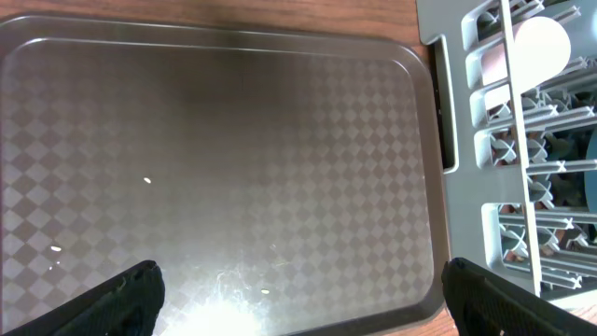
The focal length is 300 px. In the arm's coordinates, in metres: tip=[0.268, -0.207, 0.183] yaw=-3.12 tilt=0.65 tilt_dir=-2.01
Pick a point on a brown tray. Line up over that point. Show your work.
Brown tray: pixel (272, 126)
Going straight down, the gripper lands at: (232, 228)
Offset right in the picture ≈ 0.035 m
Offset up in the picture ≈ 0.097 m
Picture right, in the arm's axes = (cos(yaw), sin(yaw)) = (cos(-3.12), sin(-3.12)) = (-1.000, -0.022)
Picture up, in the arm's axes = (-sin(yaw), cos(yaw)) = (0.022, -1.000)
Move = offset right × picture right + offset up × picture up = 0.035 × (-1.000, -0.022) + 0.097 × (0.022, -1.000) = (-0.033, -0.098) m
Goal = tip + move = (0.268, -0.207) + (-0.033, -0.098) = (0.235, -0.305) m
Length of the move = √((-0.033)² + (-0.098)²) = 0.103 m
Already lined up (within 0.02 m)? 0.103 ≥ 0.02, so no
